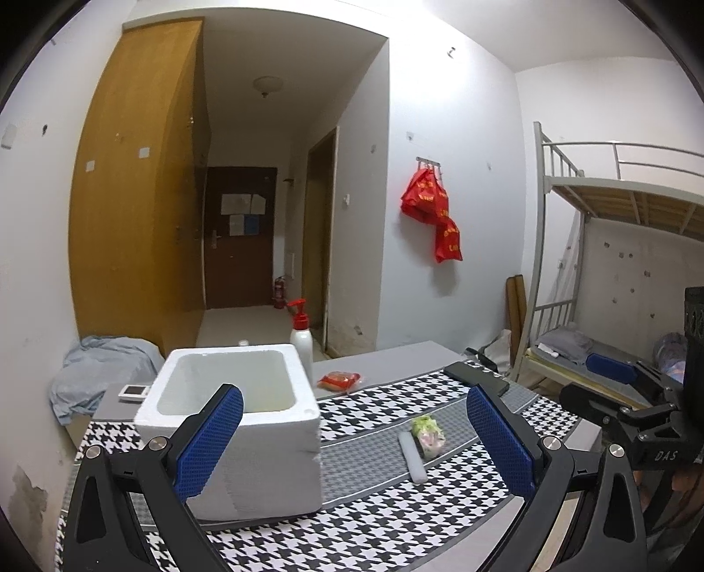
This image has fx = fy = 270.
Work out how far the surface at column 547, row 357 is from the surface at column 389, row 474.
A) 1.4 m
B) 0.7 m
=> A
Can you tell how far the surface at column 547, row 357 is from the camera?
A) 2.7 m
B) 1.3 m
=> B
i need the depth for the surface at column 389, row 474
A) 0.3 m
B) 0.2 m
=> A
